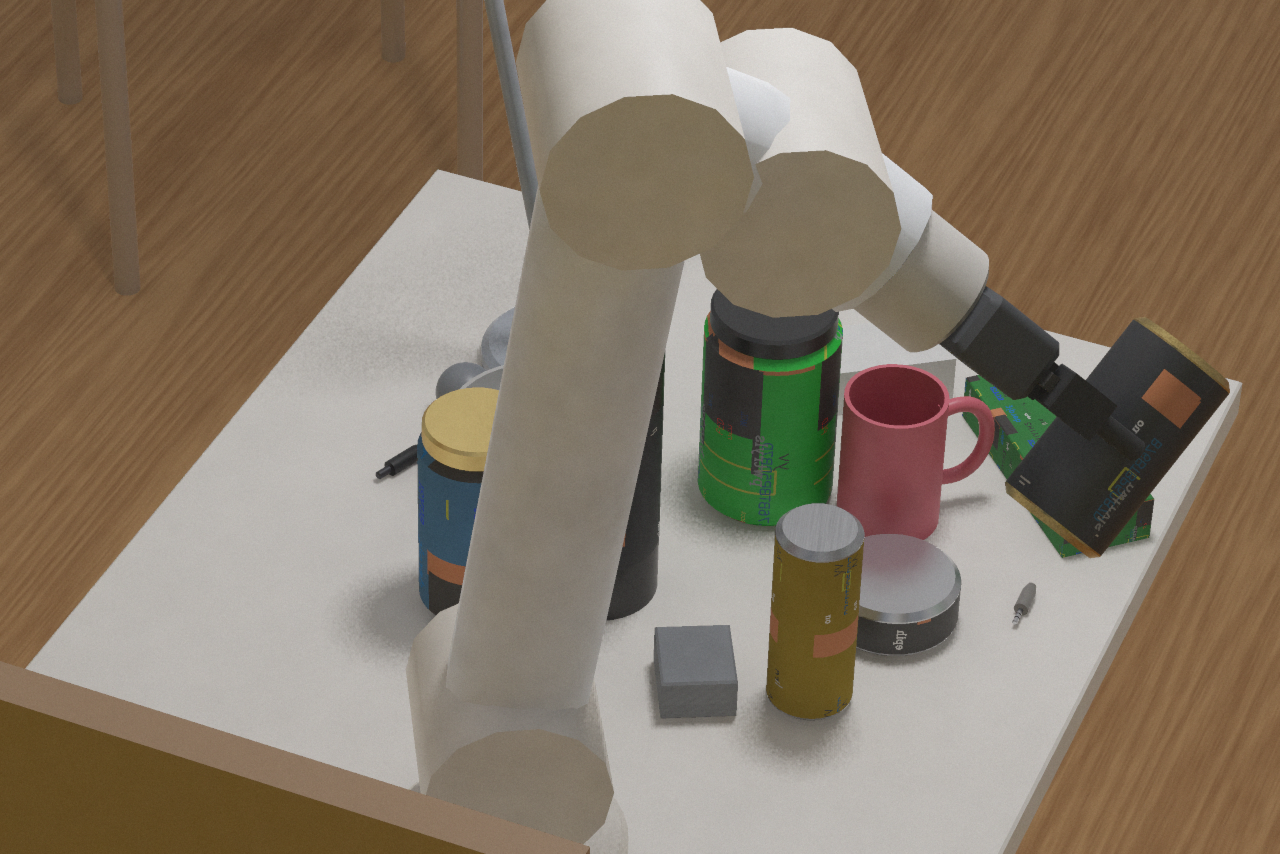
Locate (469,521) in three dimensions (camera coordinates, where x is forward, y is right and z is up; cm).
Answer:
(248.8, -10.4, -5.8)

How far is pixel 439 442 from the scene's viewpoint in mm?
2468

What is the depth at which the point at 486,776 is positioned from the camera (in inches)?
88.57

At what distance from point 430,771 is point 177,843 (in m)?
0.63

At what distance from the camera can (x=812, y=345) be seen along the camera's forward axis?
8.364 ft

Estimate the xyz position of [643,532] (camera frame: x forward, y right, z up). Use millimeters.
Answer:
(2527, 2, -65)

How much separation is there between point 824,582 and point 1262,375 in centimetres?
200.4

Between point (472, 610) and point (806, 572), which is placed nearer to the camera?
point (472, 610)

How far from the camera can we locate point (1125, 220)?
14.943 feet

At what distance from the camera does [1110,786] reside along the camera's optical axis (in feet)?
12.56

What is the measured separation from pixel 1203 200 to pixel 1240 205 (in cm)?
4.2

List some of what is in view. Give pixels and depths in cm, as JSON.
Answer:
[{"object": "plug", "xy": [1024, 601], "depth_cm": 256.7}]

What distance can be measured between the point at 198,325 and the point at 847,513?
2.02 m

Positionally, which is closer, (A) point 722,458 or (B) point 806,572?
(B) point 806,572

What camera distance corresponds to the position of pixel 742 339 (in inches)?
100.20

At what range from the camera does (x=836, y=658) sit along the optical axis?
245.7 centimetres

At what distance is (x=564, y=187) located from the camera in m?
2.01
